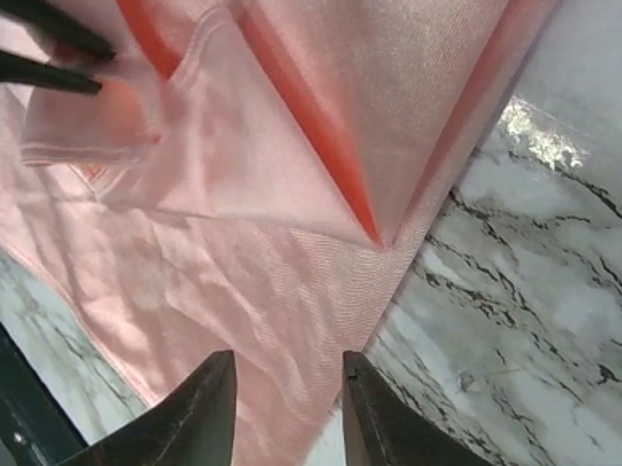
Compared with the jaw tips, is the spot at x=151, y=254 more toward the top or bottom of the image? The spot at x=151, y=254 is closer to the top edge than the jaw tips.
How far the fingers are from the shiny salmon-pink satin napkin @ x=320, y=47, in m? 0.098 meters away.
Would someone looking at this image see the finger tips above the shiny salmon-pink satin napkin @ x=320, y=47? No.
